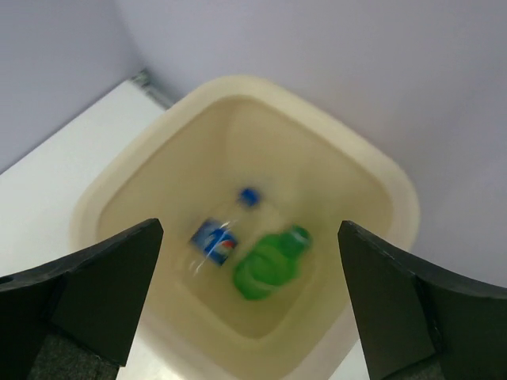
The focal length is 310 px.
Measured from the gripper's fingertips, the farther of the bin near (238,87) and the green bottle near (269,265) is the green bottle.
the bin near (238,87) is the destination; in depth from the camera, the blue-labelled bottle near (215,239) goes closer
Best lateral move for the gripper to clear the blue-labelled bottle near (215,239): right.
